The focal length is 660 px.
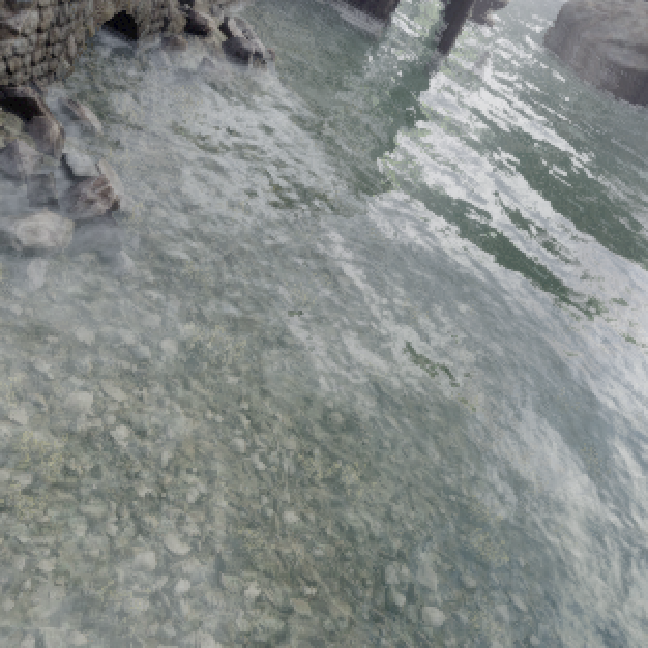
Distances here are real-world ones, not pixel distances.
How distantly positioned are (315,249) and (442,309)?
2.27 m

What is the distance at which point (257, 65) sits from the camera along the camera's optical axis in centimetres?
1396

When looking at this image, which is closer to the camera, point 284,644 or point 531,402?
point 284,644

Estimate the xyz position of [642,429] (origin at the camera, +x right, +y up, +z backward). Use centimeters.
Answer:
(492, -175, -1106)

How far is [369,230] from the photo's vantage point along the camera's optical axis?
1171 centimetres

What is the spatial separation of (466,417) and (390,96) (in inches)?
477

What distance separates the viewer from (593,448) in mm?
9735

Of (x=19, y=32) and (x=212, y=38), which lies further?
(x=212, y=38)

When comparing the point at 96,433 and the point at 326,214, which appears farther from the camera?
the point at 326,214

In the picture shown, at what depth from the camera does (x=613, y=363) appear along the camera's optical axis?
1253 cm

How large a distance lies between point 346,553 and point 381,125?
12.5m

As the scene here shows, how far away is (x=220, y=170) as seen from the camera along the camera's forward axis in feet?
34.5

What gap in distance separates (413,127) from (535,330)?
24.4ft

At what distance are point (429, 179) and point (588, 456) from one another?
776 cm

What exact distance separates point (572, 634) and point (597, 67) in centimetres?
3627

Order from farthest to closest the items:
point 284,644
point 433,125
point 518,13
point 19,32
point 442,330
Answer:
point 518,13 > point 433,125 > point 442,330 > point 19,32 > point 284,644

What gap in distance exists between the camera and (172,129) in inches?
421

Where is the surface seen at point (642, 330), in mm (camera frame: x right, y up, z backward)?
(6381, -260, -14653)

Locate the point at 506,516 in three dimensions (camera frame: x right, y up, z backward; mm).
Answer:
(2050, -2248, -7723)

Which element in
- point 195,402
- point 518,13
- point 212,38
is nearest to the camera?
point 195,402

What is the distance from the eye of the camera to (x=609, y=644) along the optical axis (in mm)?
6912

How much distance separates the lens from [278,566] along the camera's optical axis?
553 cm

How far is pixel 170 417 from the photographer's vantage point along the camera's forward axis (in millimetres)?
6159
